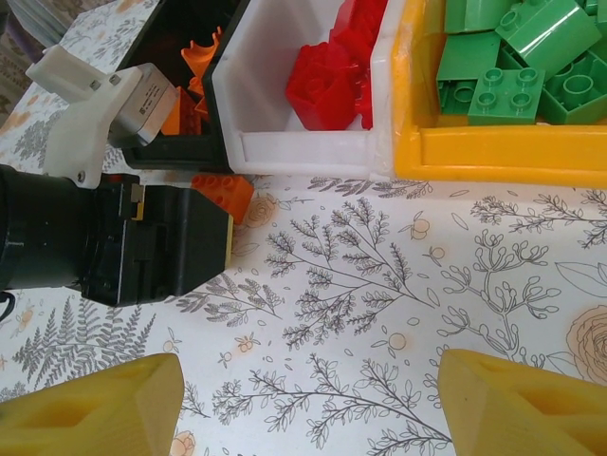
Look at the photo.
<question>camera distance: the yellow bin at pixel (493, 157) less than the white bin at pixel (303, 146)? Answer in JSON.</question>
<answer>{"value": true}</answer>
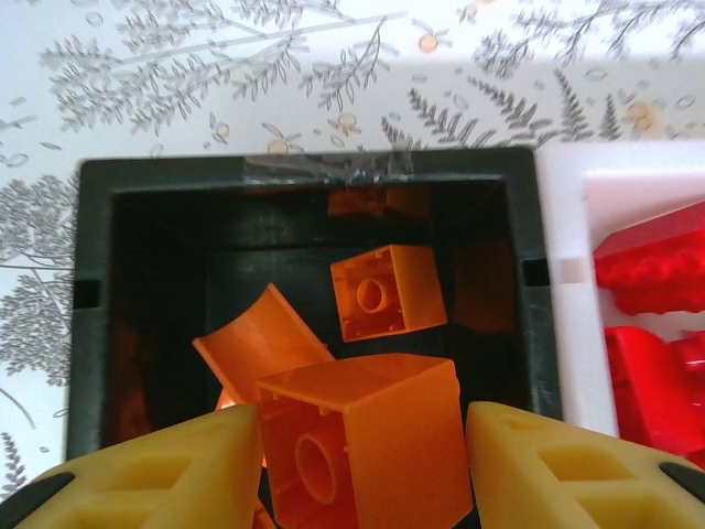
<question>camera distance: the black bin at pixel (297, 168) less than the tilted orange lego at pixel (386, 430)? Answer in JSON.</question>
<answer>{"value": false}</answer>
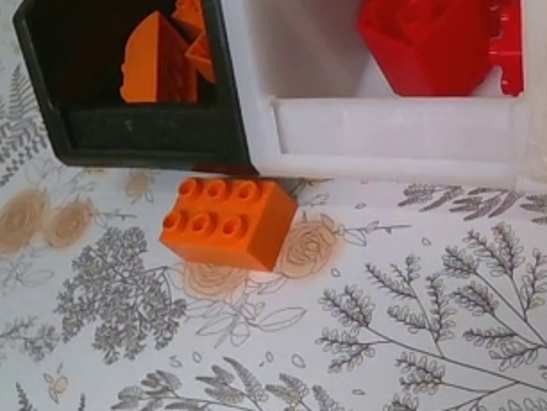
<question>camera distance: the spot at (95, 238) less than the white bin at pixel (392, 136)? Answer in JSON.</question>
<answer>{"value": false}</answer>
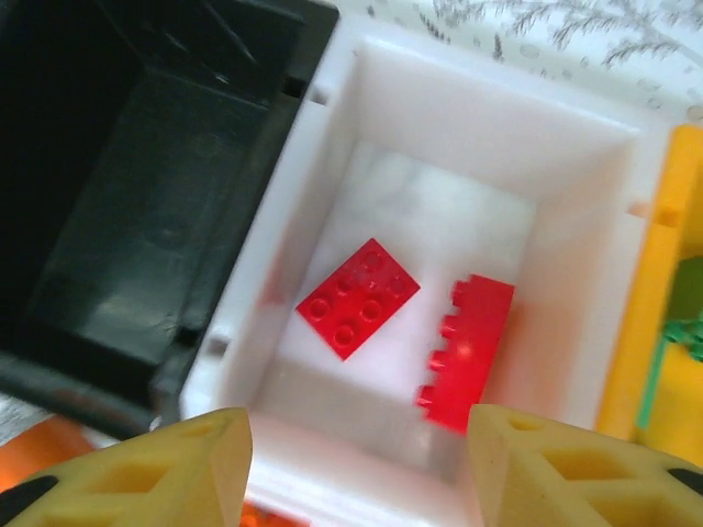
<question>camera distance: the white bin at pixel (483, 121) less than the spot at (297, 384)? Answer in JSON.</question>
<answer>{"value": true}</answer>
